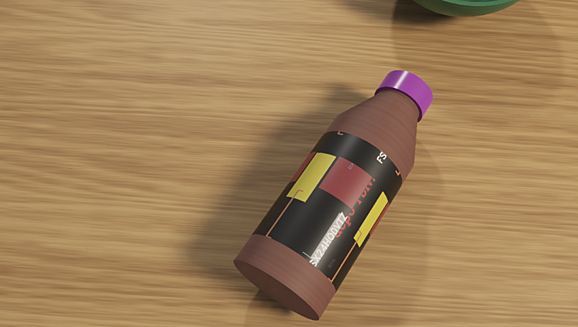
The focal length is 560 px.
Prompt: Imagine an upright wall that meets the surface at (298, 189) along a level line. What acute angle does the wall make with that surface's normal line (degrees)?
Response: 38 degrees

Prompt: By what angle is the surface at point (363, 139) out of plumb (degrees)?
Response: 85 degrees

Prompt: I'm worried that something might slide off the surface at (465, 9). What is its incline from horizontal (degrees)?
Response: 78 degrees

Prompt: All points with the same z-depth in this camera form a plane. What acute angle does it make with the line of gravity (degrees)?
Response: 65 degrees

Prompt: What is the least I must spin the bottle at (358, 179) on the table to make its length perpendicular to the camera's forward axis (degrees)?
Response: 57 degrees

